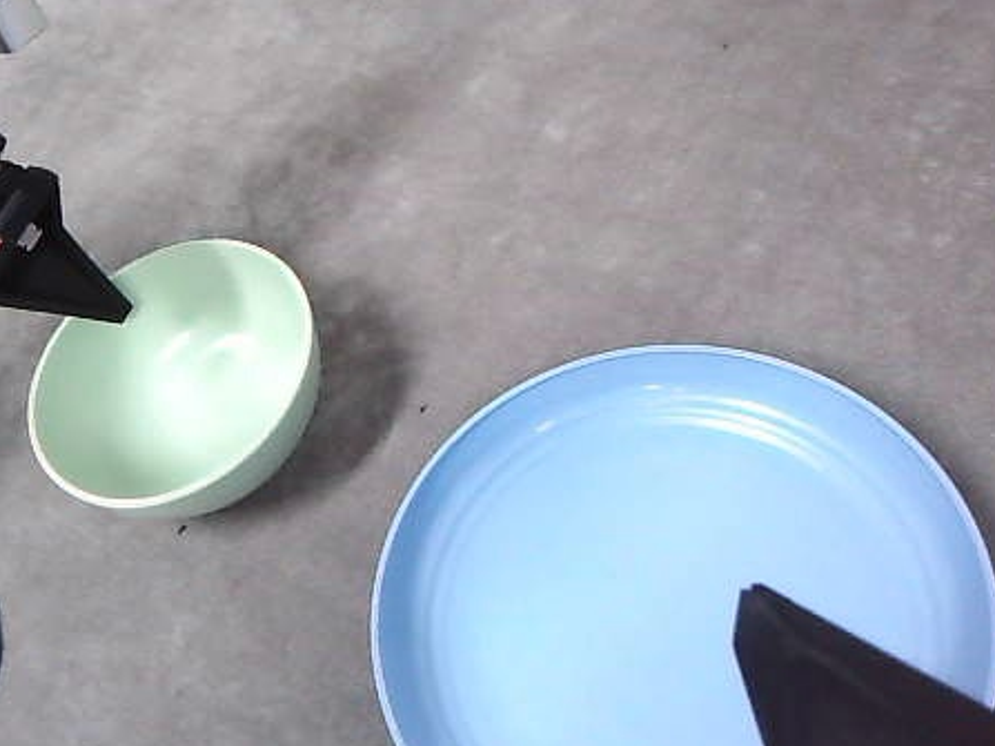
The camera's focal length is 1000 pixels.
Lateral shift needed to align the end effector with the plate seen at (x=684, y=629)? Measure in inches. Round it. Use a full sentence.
The TCP must translate sideways to align with the plate seen at (x=684, y=629), by 4 inches to the right.
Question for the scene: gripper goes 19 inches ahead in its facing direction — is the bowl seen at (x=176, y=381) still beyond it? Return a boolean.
False
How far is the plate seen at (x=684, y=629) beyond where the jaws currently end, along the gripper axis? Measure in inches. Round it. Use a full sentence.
Measured along the approach axis, the fingertips are short of the plate seen at (x=684, y=629) by 7 inches.
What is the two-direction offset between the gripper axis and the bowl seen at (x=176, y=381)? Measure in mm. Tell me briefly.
You'd move 93 millimeters to the left and 107 millimeters down.
